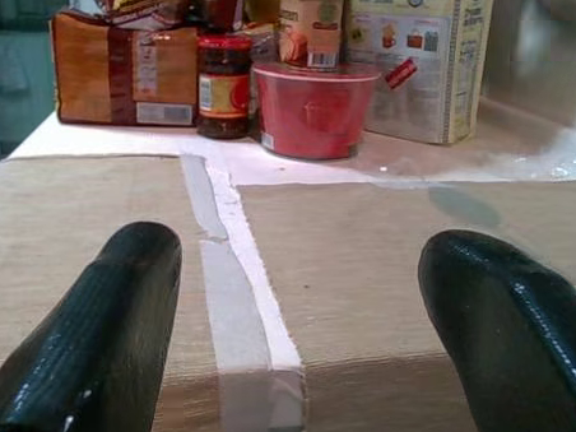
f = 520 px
point (362, 288) to point (374, 399) depth separation - 4.7 cm
point (147, 212) to point (242, 403) depth separation - 14.3 cm
lens-to-point (268, 102) distance - 51.6 cm
dist point (362, 288) to point (147, 212) - 17.4 cm
range point (396, 70) to point (374, 399) - 43.3 cm
point (396, 70) distance to camera - 59.0 cm
point (153, 32) depth (from camera) - 57.3 cm
